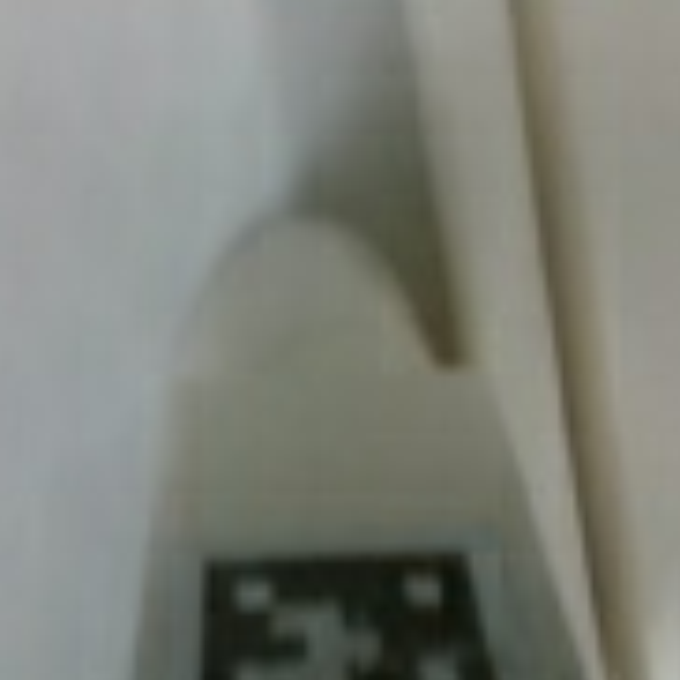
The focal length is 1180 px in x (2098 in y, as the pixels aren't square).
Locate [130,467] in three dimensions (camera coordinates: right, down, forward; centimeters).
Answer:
(-2.5, 0.8, 13.8)

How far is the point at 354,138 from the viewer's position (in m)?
0.135

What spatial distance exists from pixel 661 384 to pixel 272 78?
0.046 m

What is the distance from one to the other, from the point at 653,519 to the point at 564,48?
0.028 metres

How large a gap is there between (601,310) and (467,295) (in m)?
0.013

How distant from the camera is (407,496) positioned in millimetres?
87

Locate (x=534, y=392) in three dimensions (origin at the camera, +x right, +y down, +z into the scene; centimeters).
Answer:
(1.9, 0.3, 11.5)

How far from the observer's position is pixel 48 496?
0.138 meters

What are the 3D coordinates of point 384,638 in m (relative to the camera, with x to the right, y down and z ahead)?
(0.003, 0.011, 0.077)

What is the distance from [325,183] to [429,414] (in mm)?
43

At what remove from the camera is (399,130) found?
0.135m

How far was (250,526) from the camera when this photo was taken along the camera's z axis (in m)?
0.084

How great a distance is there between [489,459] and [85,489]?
0.063 meters

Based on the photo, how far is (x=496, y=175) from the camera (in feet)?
0.363

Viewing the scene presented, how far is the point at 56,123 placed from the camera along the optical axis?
13.1 centimetres

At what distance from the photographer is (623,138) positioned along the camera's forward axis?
0.366ft

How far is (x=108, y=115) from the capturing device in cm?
13.1
